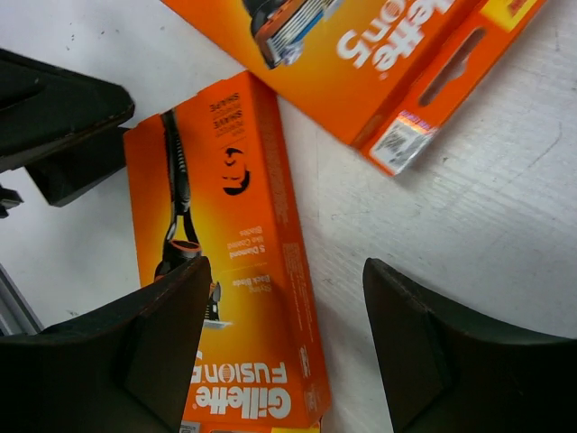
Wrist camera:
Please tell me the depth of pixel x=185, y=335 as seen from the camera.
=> 11.6 cm
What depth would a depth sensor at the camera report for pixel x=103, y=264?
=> 27.4 cm
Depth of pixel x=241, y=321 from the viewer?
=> 17.7 cm
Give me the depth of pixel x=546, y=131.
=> 13.9 cm
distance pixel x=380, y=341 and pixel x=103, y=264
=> 23.3 cm
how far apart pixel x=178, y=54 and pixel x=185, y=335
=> 20.1 cm
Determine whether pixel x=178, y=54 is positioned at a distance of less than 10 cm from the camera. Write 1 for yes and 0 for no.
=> 0
